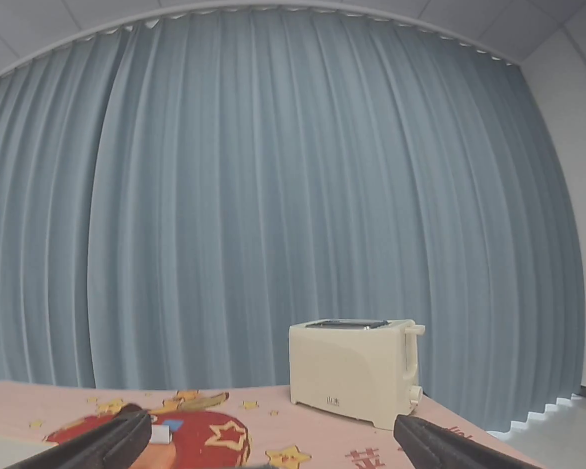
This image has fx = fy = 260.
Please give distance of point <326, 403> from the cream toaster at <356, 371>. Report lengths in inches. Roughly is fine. 4 inches.
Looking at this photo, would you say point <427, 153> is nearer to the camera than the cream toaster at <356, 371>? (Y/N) N.
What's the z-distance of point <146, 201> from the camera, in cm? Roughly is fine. 110 centimetres.
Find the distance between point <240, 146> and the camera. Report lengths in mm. 1211 millimetres.
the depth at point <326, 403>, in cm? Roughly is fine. 38 centimetres.
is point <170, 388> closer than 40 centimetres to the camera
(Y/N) N.
